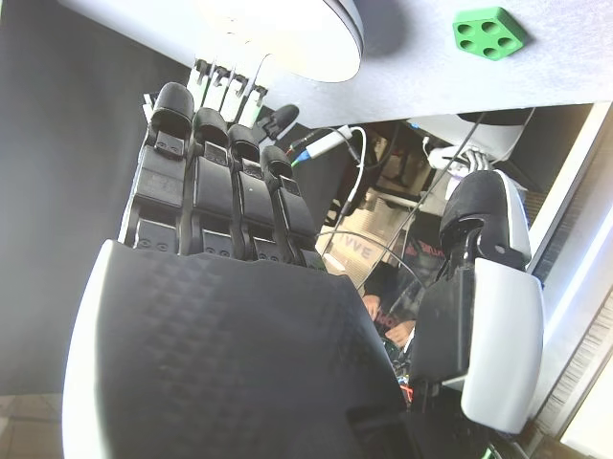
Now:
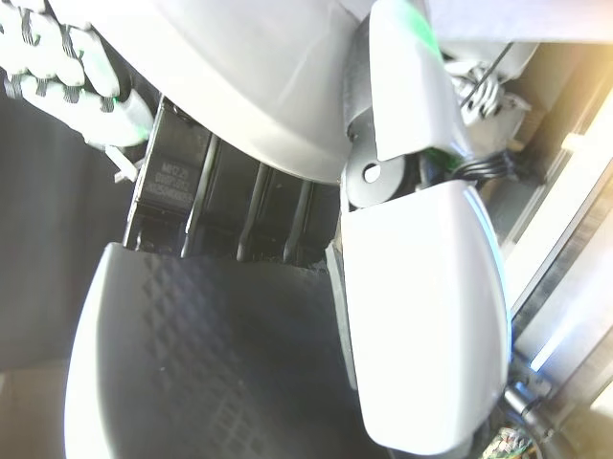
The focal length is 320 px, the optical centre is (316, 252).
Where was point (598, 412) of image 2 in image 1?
[566, 445]
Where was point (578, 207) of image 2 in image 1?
[536, 251]
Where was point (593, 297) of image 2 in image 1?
[553, 330]
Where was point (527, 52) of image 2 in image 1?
[512, 141]
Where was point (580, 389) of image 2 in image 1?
[548, 424]
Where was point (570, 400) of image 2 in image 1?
[539, 433]
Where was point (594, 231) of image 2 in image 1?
[550, 271]
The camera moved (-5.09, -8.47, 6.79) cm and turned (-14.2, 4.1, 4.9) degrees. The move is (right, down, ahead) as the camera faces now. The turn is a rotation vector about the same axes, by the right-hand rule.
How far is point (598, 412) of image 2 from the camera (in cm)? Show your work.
Same point in image 1: (566, 445)
Lens distortion: too large to triangulate
Depth by eye ≈ 37.0 cm
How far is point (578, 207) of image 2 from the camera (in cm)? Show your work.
Same point in image 1: (536, 251)
Lens distortion: too large to triangulate
Depth by eye ≈ 39.8 cm
